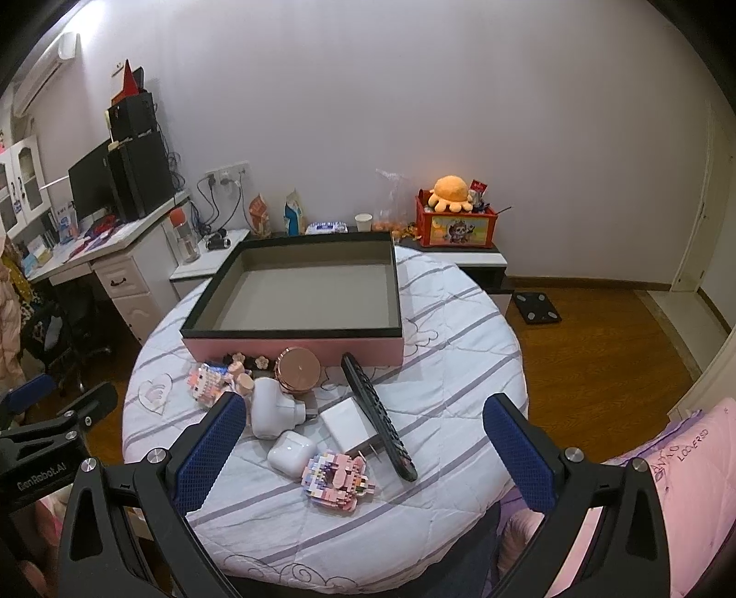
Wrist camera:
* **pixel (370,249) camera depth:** 0.48 m
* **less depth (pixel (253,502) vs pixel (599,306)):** Pixel (253,502)
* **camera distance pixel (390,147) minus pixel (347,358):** 0.78 m
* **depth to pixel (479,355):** 0.33 m
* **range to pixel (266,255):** 0.49 m
